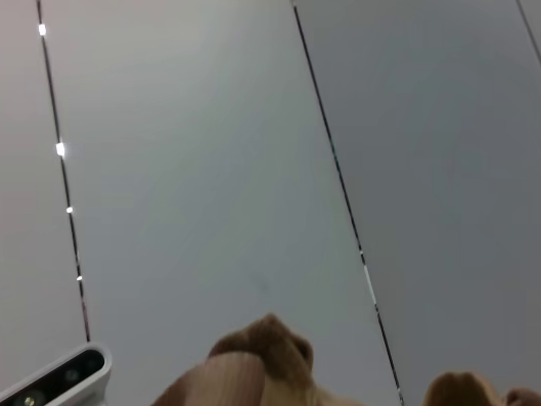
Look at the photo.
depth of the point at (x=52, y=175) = 31.3 in.
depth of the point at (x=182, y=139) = 34.2 in.
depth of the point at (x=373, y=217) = 33.4 in.
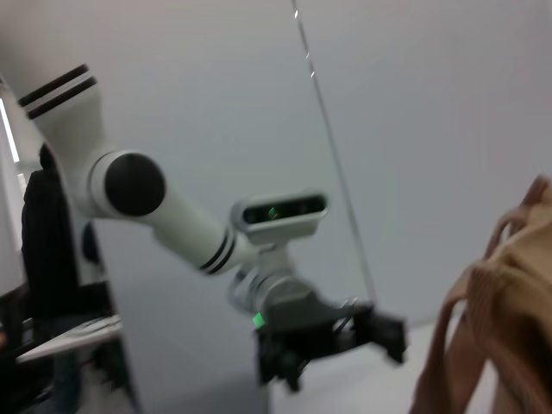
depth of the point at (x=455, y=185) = 34.3 in.
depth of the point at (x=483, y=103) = 34.3 in.
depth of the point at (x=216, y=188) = 32.8 in.
